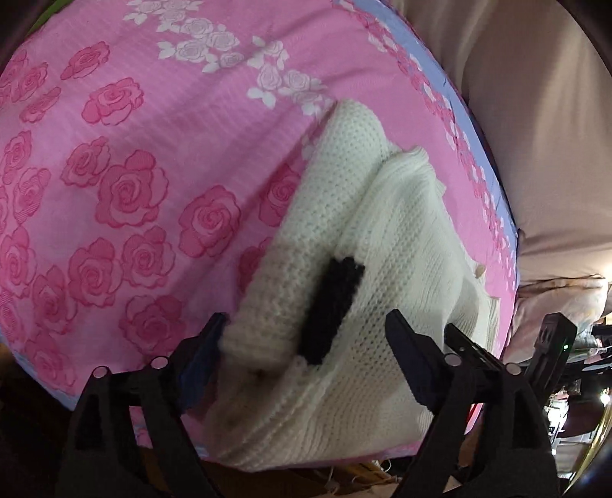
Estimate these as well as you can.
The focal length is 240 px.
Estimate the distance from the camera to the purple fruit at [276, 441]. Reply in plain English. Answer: I don't see any purple fruit in this image.
Is the gap between the camera and the surface at [348, 212] smaller than 25 centimeters? Write 1 for yes and 0 for no. Answer: 1
